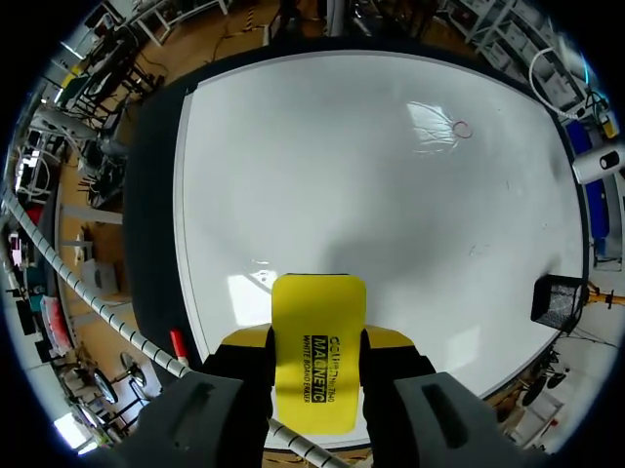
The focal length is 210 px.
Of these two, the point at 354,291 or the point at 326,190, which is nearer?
the point at 354,291

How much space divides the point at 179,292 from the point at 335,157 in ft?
0.80

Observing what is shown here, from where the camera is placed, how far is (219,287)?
20.2 cm

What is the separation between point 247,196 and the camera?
20.5cm

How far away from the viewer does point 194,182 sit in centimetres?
20.8

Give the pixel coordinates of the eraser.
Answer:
(317,352)

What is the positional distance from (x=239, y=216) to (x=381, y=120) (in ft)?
0.64

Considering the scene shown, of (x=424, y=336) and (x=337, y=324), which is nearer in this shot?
(x=337, y=324)

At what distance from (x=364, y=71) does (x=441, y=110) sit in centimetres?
11.9

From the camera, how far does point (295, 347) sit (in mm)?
92

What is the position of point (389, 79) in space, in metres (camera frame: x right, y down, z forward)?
(0.098, -0.219, 0.207)

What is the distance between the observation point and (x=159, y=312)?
0.21m

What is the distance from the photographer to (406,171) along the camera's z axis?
0.659ft

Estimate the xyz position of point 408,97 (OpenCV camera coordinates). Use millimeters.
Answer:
(120, -188, 205)

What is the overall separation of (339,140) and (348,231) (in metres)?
0.10

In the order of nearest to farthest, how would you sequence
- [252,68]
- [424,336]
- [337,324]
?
[337,324] → [424,336] → [252,68]

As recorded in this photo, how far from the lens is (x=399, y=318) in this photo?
0.637ft

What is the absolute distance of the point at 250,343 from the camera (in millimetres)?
76
